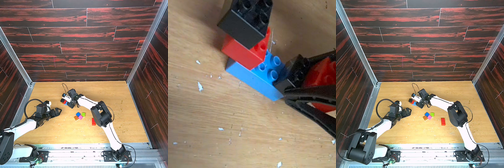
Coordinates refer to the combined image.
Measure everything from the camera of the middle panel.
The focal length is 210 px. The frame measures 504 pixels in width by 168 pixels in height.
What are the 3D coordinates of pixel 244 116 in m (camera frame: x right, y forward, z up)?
(-0.008, 0.202, -0.031)

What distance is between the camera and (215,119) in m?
0.181

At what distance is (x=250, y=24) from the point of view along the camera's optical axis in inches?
6.31

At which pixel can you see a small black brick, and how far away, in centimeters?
(297, 72), 20.1 centimeters

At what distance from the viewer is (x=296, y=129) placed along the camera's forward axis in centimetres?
24.5

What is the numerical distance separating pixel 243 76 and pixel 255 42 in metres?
0.046

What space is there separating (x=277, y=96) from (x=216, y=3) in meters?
0.109

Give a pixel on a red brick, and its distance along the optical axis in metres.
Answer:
(324, 76), 0.186 metres

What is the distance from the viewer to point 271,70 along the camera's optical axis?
210mm

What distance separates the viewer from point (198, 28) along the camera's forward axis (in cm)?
20.0

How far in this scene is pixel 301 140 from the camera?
0.245m

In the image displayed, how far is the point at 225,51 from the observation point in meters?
0.183

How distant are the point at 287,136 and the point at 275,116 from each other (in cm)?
2.6

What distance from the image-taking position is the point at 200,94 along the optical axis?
17.9 centimetres

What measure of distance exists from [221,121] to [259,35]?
0.075 metres

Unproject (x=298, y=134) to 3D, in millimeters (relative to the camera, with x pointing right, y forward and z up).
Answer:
(53, 245, -56)
